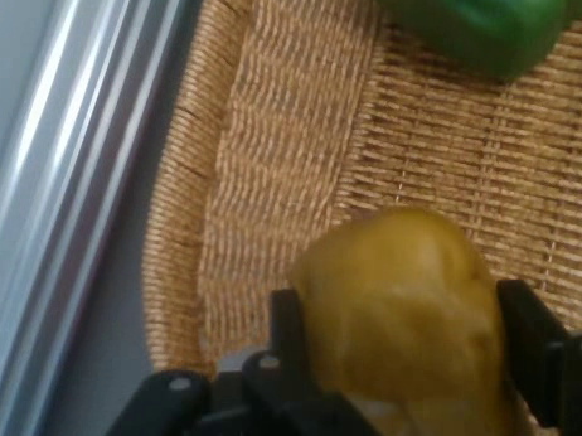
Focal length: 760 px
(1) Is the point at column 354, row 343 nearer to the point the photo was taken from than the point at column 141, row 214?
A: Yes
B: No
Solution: A
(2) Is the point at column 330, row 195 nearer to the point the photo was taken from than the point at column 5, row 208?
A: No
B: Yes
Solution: B
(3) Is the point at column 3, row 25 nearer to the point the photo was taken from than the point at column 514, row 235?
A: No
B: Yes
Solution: A
